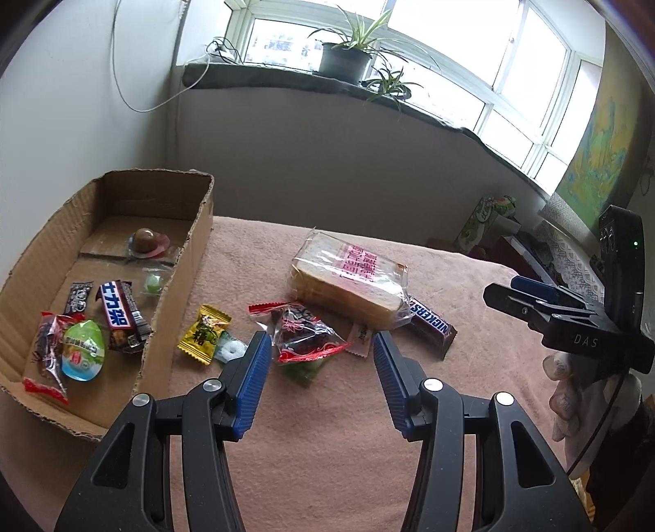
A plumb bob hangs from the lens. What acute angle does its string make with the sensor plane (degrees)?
40
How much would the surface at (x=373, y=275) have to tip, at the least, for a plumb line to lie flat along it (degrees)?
87
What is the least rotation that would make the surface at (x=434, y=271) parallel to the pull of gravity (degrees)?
90
